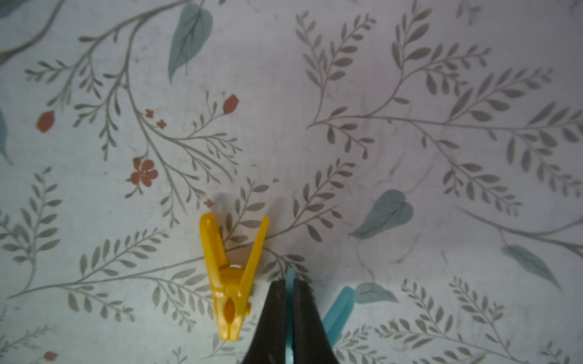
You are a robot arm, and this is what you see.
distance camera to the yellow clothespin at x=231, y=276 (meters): 0.093
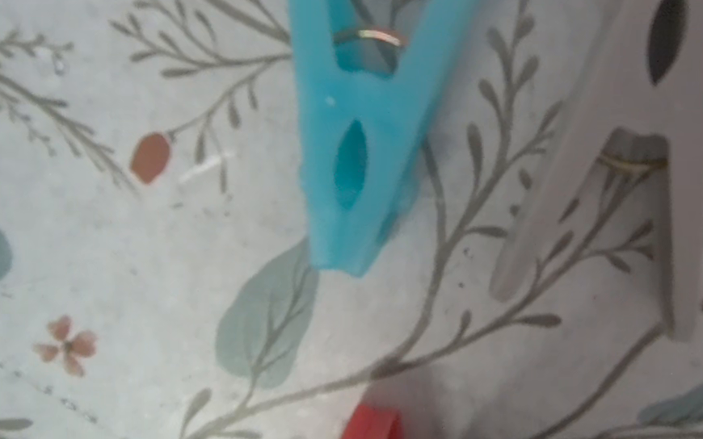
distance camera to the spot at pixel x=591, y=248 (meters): 0.081
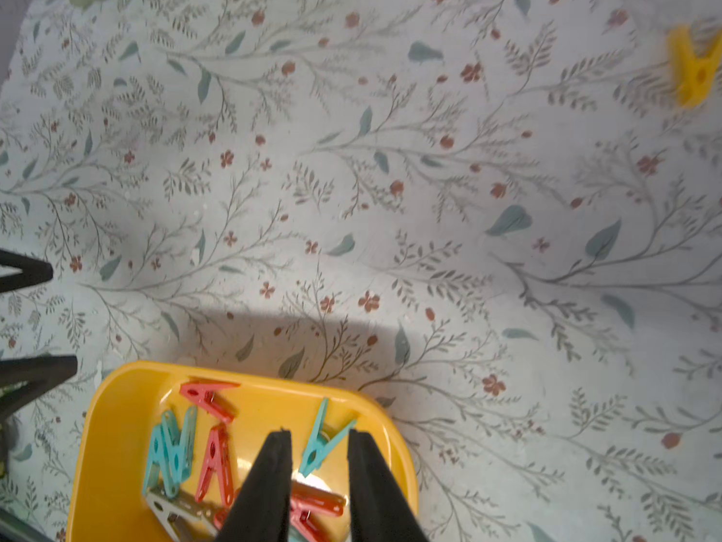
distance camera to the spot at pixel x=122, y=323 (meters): 0.310
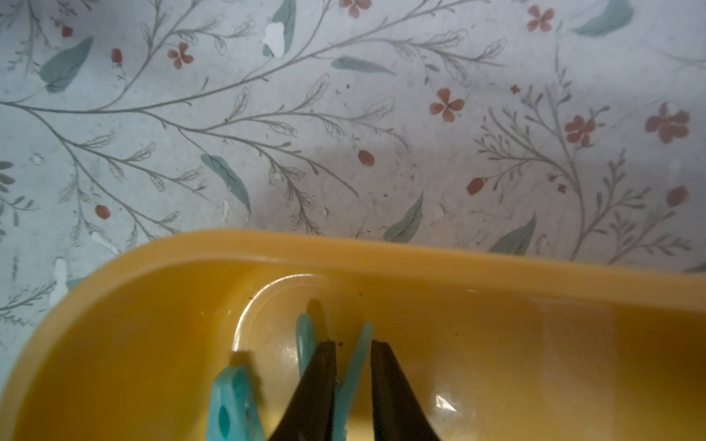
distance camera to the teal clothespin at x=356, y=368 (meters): 0.107
